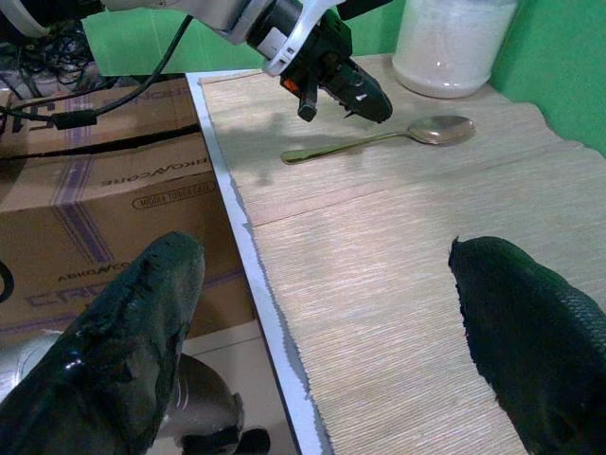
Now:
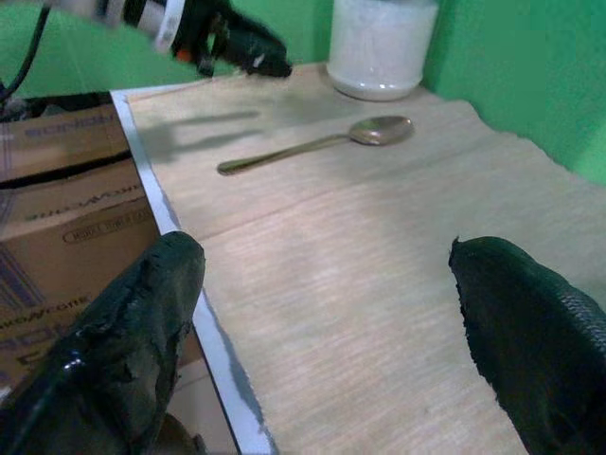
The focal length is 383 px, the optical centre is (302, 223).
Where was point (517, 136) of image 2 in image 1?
[583, 146]
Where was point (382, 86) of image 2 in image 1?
[446, 84]
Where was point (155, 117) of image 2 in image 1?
[225, 101]
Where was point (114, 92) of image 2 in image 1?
[189, 74]
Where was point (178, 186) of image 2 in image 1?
[245, 172]
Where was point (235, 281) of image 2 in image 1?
[292, 265]
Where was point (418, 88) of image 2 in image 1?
[484, 87]
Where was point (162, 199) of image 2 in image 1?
[230, 183]
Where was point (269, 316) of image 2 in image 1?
[320, 300]
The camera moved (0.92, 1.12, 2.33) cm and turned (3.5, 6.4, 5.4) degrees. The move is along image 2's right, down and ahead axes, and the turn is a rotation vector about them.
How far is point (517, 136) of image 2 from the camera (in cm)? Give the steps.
Match in image 1: (583, 146)
Lens distortion: small
With the camera's turn undone = (583, 146) rotated by (-3.5, -6.4, -5.4) degrees = (513, 152)
Parallax in y = 152 - 136 = 16 px
Pixels from centre = 152 - 223 = -71 px
Depth = (focal length · move down - pixels from centre · move ahead) / parallax = (383 · 1.12 - (-71) · 2.33) / 16 = (428.96 - (-165.43)) / 16 = 594.39 / 16 = 37.1 cm
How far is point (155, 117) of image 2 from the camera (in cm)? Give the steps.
Match in image 1: (225, 101)
Lens distortion: small
With the camera's turn undone = (225, 101) rotated by (-3.5, -6.4, -5.4) degrees = (171, 133)
Parallax in x = 171 - 155 = 16 px
Pixels from centre = 171 - 302 = -131 px
Depth = (focal length · move right - pixels from centre · move ahead) / parallax = (383 · 0.92 - (-131) · 2.33) / 16 = (352.36 - (-305.23)) / 16 = 657.59 / 16 = 41.1 cm
